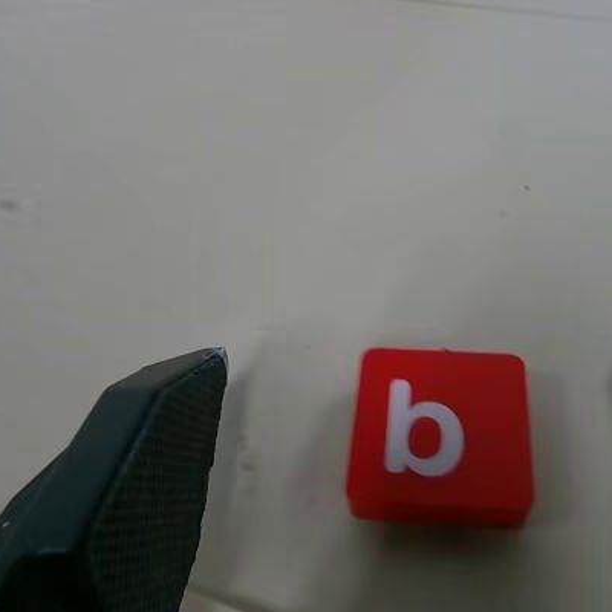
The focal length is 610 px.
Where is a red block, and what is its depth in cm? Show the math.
Position in the image: (439, 447)
Opposite edges: (354, 433), (528, 441)
Span in pixels = √((528 − 354)² + (441 − 433)²) = 174 px
Actual span ≈ 2.8 cm
Depth = focal length × actual span / span in pixels = 610 × 2.8 / 174 = 9.8 cm
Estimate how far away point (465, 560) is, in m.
0.093
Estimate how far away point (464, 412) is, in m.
0.099
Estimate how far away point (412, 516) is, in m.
0.094
